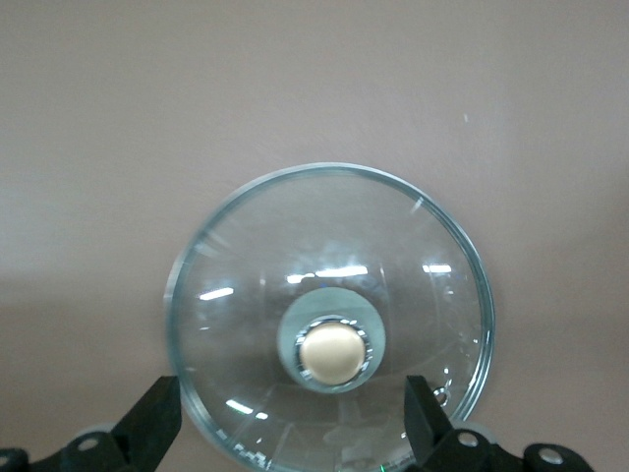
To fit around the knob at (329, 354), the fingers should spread 37 mm.
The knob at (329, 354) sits 222 mm from the camera.
